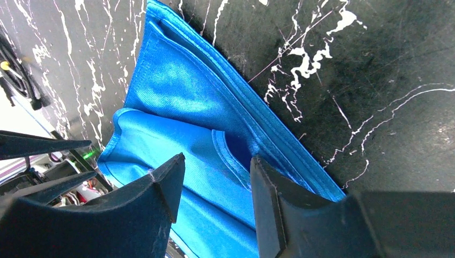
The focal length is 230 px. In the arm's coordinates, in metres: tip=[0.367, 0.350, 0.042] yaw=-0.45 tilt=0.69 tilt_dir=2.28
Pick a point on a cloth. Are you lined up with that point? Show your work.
Cloth: pixel (195, 113)
Where the gripper would land, going straight down: (218, 156)
Error right in the picture: about -0.033 m
Error up in the picture: about 0.014 m
Picture right, in the arm's axes = (cos(yaw), sin(yaw)) = (cos(-0.45), sin(-0.45)) = (0.900, -0.435)
Picture up, in the arm's axes = (-sin(yaw), cos(yaw)) = (0.435, 0.900)
Move = error right * picture right + error up * picture up = -0.033 * (0.900, -0.435) + 0.014 * (0.435, 0.900) = (-0.024, 0.027) m
New position = tip + move = (0.367, 0.350) + (-0.024, 0.027) = (0.343, 0.377) m
Distance to move = sqrt((-0.024)^2 + 0.027^2) = 0.036 m
Lined up (within 0.02 m)? 0.036 >= 0.02, so no
